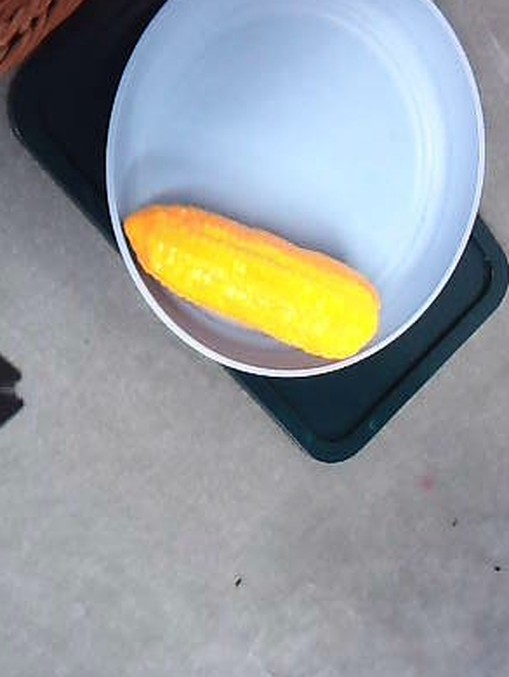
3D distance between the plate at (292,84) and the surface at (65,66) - 5 in.
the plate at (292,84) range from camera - 16 in.
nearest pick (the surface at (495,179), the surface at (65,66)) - The surface at (65,66).
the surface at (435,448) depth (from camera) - 19 in.
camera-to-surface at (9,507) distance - 15 in.
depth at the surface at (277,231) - 16 in.
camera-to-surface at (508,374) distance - 20 in.
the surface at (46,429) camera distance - 15 in.
